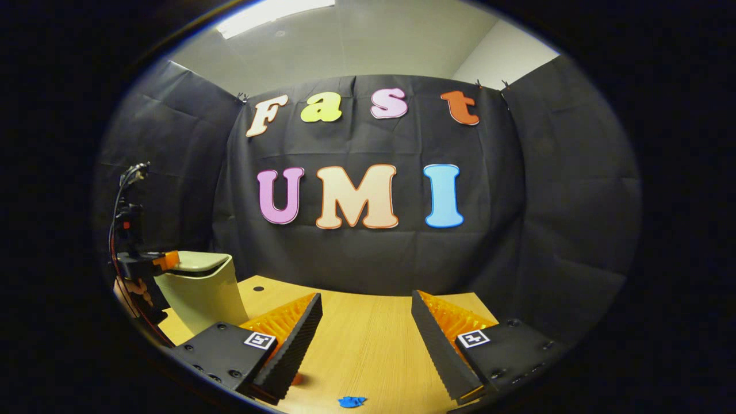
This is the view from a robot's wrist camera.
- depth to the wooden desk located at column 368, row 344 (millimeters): 411
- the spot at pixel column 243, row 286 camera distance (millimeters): 696
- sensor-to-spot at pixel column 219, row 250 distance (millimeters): 912
